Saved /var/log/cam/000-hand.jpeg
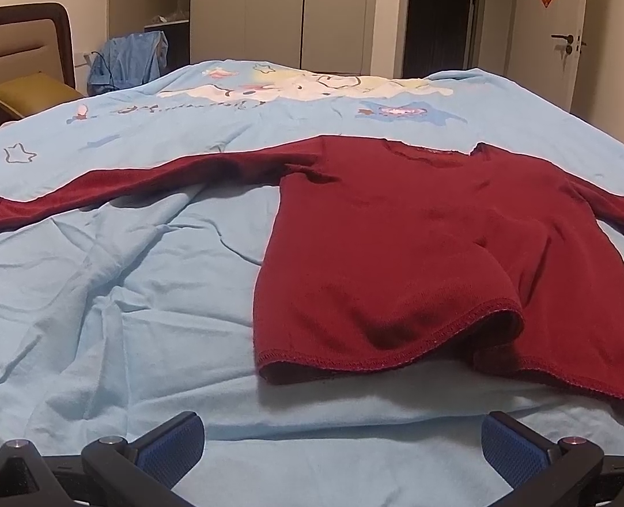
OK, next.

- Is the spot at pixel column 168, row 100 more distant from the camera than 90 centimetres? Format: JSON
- {"estimate": true}
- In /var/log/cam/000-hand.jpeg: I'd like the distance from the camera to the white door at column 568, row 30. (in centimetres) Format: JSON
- {"estimate_cm": 186.1}
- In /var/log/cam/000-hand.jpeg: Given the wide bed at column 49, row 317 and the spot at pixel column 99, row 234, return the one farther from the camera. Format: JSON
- {"estimate": "spot at pixel column 99, row 234"}
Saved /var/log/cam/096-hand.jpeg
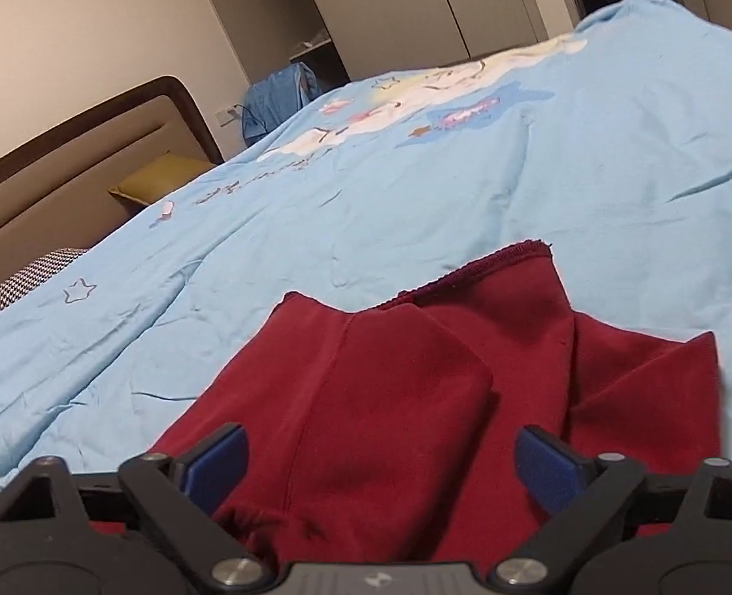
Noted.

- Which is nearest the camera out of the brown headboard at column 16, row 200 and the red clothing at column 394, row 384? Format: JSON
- {"estimate": "red clothing"}
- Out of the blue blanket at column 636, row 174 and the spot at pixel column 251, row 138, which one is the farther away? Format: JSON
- {"estimate": "spot at pixel column 251, row 138"}
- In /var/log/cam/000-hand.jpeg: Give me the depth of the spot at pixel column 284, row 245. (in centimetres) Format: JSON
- {"estimate_cm": 35.5}
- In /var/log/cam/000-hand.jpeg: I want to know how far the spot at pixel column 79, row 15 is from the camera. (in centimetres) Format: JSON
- {"estimate_cm": 209.1}
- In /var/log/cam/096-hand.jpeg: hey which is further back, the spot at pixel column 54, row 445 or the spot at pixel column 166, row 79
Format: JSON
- {"estimate": "spot at pixel column 166, row 79"}
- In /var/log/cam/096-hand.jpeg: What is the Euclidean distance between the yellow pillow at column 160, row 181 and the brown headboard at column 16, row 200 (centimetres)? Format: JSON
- {"estimate_cm": 62.7}
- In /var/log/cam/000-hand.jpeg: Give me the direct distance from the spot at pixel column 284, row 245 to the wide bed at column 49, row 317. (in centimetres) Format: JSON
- {"estimate_cm": 19.4}
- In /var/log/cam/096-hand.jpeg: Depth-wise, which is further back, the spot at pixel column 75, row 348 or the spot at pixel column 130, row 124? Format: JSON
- {"estimate": "spot at pixel column 130, row 124"}
